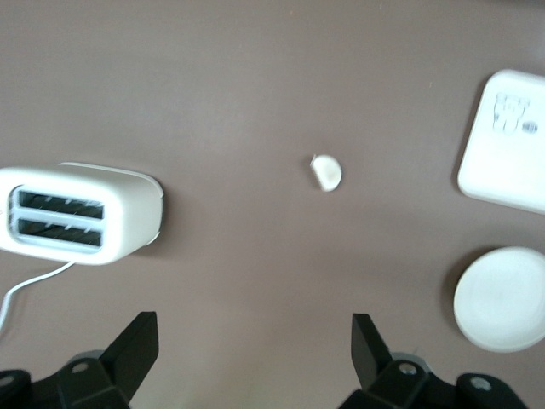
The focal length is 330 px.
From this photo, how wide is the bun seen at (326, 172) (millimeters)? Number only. 49
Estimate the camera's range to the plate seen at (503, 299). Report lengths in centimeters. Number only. 63.2
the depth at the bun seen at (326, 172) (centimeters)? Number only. 59.8
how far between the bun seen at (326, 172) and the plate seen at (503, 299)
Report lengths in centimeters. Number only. 42.5
